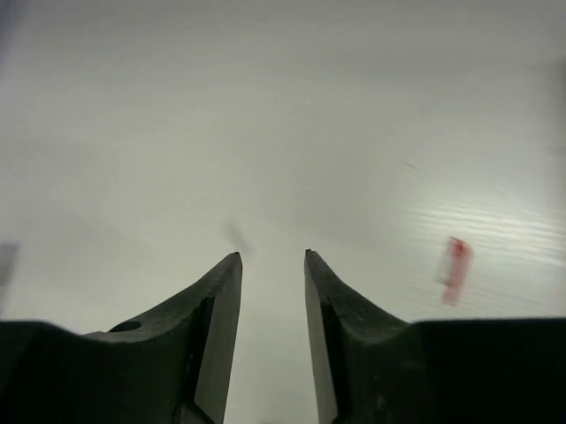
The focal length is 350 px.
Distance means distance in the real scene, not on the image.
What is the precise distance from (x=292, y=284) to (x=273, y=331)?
4.4 centimetres

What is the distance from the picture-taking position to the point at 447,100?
301mm

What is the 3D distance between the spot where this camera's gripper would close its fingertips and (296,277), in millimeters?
168

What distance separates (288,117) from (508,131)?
193 mm

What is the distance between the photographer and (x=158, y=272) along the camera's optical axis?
365 mm

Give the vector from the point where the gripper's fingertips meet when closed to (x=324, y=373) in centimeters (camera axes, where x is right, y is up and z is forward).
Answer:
(1.5, -2.1, -6.1)

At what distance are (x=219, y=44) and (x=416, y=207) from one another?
0.952 feet

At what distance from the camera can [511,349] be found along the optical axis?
3.2cm

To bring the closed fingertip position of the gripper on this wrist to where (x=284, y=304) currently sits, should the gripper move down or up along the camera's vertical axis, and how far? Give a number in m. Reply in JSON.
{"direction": "down", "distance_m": 0.061}

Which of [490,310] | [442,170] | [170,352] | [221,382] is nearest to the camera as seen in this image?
[170,352]

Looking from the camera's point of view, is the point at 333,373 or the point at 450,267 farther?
the point at 450,267

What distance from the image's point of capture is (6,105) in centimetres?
52.5

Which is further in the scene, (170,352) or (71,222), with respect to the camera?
(71,222)

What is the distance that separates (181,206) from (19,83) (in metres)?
0.38

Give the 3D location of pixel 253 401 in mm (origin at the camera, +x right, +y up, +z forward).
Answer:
(-27, -162, 301)

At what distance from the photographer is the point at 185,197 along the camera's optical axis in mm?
374

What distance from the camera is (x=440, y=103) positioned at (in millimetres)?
302

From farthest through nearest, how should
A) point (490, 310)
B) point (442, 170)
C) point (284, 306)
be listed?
point (284, 306) > point (442, 170) > point (490, 310)

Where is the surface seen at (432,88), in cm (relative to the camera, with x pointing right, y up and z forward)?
(13.1, 11.2, 30.8)

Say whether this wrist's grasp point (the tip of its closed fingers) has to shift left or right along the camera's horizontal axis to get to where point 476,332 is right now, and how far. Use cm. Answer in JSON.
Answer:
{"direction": "right", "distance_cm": 2.4}

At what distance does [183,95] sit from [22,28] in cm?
37.2

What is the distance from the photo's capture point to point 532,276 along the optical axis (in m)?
0.25

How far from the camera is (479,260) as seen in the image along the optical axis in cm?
26.6

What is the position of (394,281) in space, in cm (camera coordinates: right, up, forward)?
(9.0, -5.4, 28.3)

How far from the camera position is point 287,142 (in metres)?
0.34

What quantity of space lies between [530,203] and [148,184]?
1.206 feet

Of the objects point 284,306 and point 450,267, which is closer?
point 450,267
